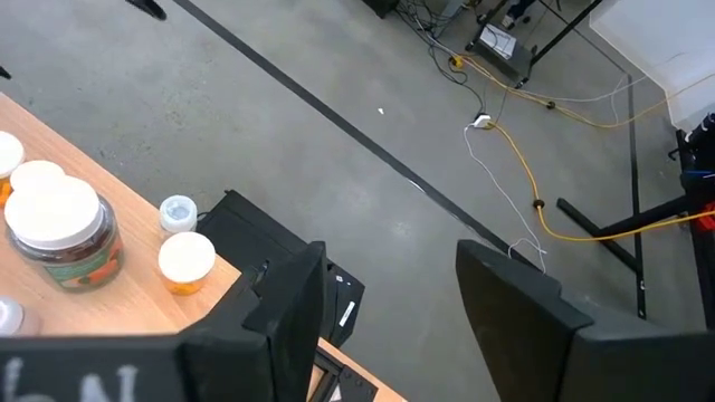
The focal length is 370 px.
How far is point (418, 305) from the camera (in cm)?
169.3
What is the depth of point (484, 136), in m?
2.51
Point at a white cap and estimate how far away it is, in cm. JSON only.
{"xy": [187, 252], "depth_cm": 31.2}
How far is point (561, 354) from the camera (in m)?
0.06
